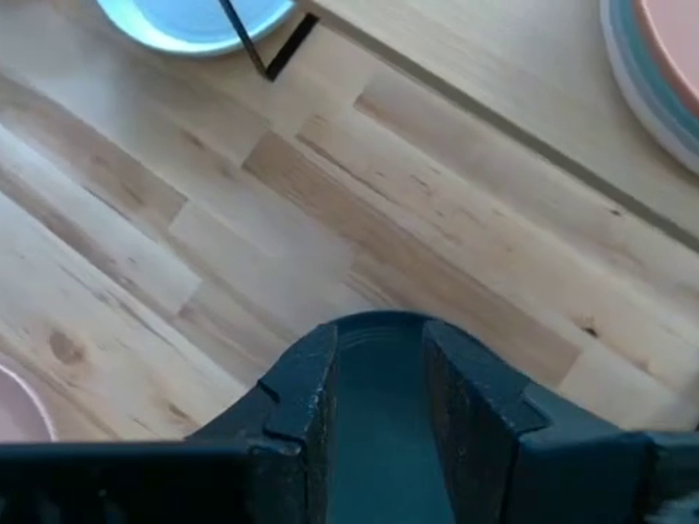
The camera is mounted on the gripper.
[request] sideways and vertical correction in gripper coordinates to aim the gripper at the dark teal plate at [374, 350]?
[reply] right 0.016m and down 0.121m
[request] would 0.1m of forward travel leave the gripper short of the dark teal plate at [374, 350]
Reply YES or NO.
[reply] YES
